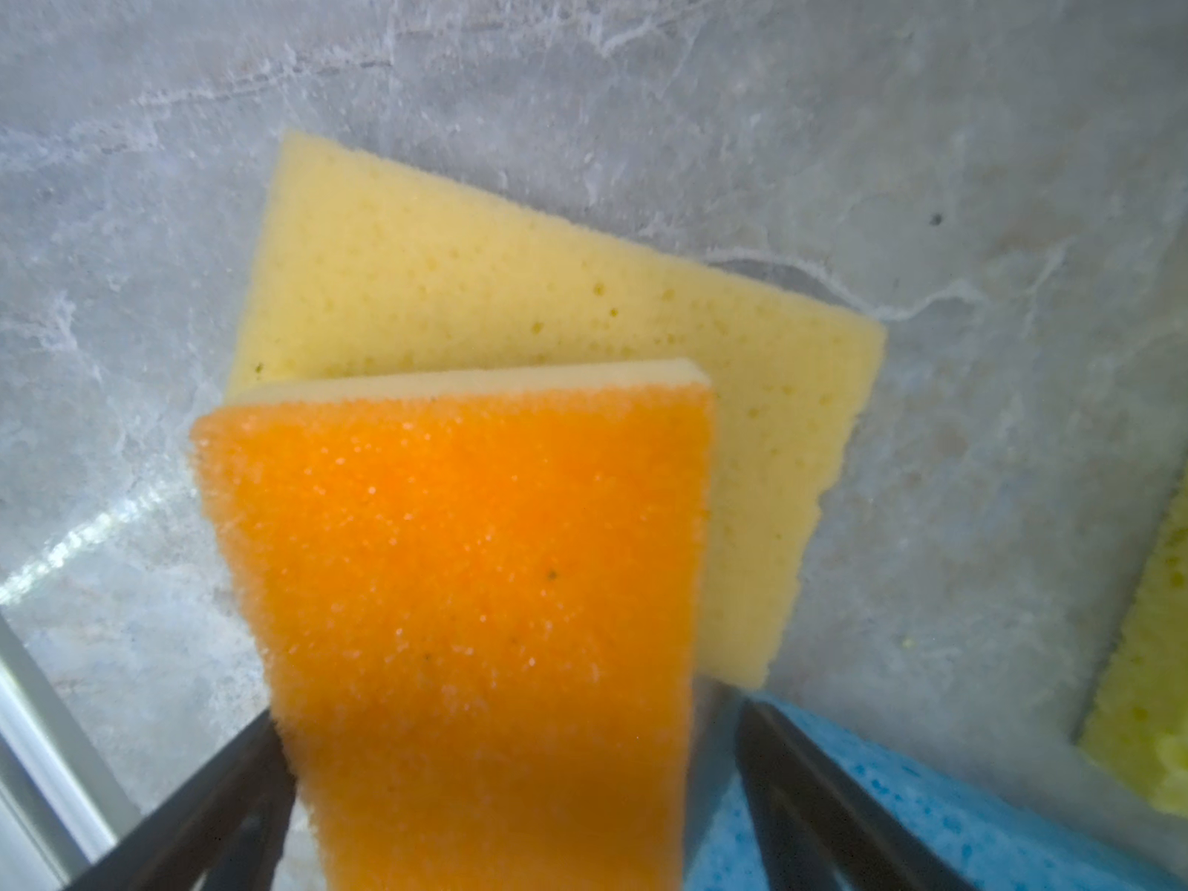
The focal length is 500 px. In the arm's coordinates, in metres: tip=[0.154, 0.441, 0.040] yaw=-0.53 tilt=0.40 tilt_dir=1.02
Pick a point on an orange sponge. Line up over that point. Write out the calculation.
Orange sponge: at (461, 602)
Spot straight below the gripper: (528, 662)
Offset right in the picture: about -0.010 m
Offset up in the picture: about 0.030 m
Picture right, in the arm's axes = (cos(yaw), sin(yaw)) = (cos(-0.53), sin(-0.53)) = (0.863, -0.506)
Picture up, in the arm's axes = (-sin(yaw), cos(yaw)) = (0.506, 0.863)
Move = offset right * picture right + offset up * picture up = -0.010 * (0.863, -0.506) + 0.030 * (0.506, 0.863) = (0.007, 0.031) m
Target = tip + move = (0.154, 0.441) + (0.007, 0.031) = (0.161, 0.472) m
Length of the move = sqrt(0.007^2 + 0.031^2) = 0.032 m
Lined up to begin with (within 0.02 m)? 0.032 >= 0.02, so no
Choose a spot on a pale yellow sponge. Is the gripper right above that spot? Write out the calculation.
Pale yellow sponge: at (461, 269)
Spot straight below the gripper: (528, 662)
Offset right in the picture: about -0.014 m
Offset up in the picture: about 0.081 m
Picture right, in the arm's axes = (cos(yaw), sin(yaw)) = (cos(-0.53), sin(-0.53)) = (0.863, -0.506)
Picture up, in the arm's axes = (-sin(yaw), cos(yaw)) = (0.506, 0.863)
Move = offset right * picture right + offset up * picture up = -0.014 * (0.863, -0.506) + 0.081 * (0.506, 0.863) = (0.029, 0.077) m
Target = tip + move = (0.154, 0.441) + (0.029, 0.077) = (0.183, 0.518) m
Length of the move = sqrt(0.029^2 + 0.077^2) = 0.082 m
Lined up (within 0.02 m)? 0.082 >= 0.02, so no
